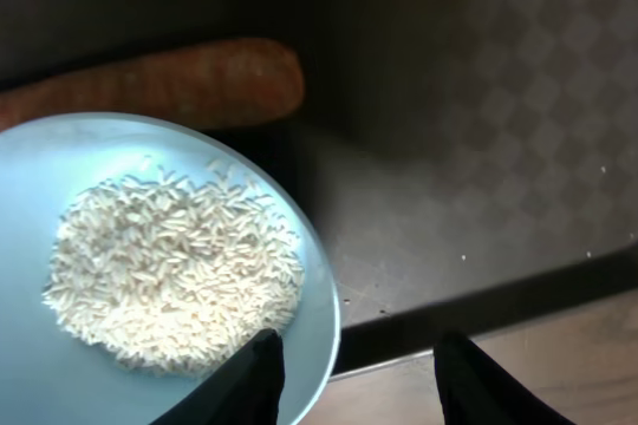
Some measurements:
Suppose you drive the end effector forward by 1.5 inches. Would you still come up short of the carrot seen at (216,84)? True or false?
true
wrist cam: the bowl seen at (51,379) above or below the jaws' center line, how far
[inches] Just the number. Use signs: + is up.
-1.6
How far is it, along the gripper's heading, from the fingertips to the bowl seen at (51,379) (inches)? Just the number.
0.9
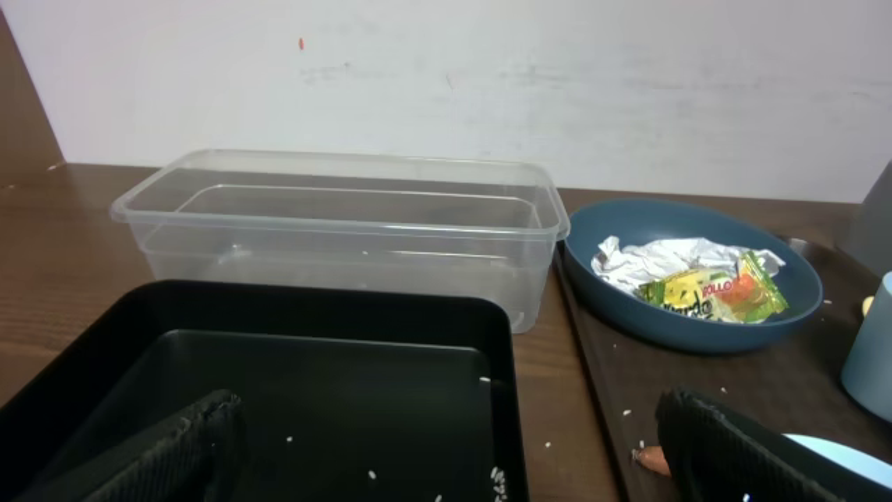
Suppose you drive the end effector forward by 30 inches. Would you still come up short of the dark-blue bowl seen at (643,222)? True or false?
false
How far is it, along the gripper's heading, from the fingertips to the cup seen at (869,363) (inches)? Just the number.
6.3
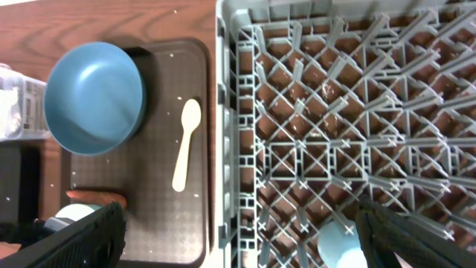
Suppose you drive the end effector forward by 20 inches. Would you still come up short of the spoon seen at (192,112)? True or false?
false
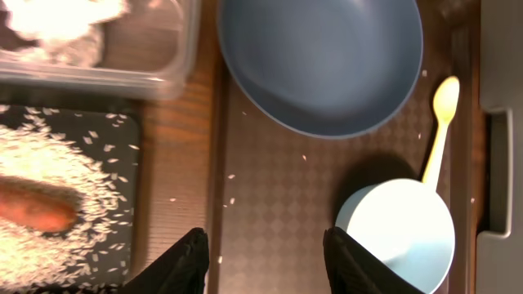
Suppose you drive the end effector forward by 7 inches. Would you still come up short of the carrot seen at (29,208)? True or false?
false
